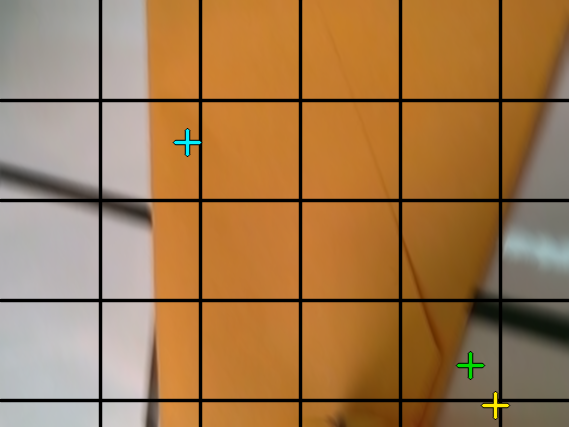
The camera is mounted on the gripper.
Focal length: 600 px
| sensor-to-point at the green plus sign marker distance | 81 millimeters |
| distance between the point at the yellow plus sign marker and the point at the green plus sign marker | 6 millimeters |
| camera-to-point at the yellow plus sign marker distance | 79 millimeters |
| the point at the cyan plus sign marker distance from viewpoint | 111 millimeters |
